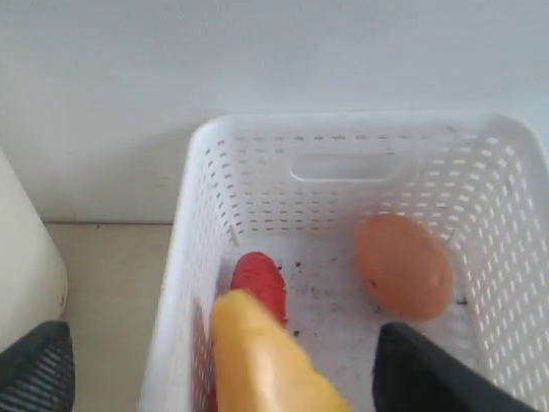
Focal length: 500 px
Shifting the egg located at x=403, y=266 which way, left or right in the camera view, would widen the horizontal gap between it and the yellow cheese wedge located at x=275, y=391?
right
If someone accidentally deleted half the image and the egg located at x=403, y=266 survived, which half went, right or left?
left
